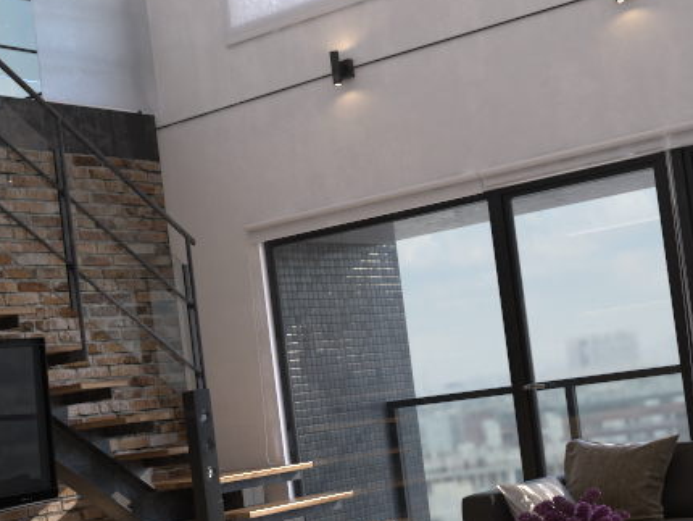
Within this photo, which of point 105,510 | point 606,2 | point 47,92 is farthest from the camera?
point 47,92

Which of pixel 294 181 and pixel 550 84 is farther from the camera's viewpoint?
pixel 294 181

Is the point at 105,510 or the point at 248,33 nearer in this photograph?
the point at 105,510

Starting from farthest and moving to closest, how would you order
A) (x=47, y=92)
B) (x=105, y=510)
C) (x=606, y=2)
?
1. (x=47, y=92)
2. (x=105, y=510)
3. (x=606, y=2)

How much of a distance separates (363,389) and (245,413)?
83 centimetres

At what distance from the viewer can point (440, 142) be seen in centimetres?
760

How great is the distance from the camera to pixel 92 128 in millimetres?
8422

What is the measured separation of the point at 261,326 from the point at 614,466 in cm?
274

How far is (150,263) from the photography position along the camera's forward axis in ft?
23.7

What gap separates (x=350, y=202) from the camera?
7896 millimetres

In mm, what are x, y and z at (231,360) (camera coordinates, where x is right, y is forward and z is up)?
(-683, 8475, -595)

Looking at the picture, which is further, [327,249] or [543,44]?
[327,249]

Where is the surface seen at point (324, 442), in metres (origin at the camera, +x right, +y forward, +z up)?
(-0.12, 8.13, -1.04)

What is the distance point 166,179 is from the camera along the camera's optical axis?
8793 mm

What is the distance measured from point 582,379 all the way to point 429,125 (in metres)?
1.59

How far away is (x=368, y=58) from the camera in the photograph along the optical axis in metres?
7.89

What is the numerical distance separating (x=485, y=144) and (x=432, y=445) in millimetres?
1644

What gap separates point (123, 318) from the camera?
702 cm

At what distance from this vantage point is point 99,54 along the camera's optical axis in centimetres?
848

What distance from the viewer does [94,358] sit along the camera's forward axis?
26.7ft

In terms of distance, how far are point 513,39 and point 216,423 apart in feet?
9.56

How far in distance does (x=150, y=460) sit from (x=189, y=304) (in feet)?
2.91

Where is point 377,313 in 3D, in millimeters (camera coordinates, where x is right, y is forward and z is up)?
(175, 7915, -297)
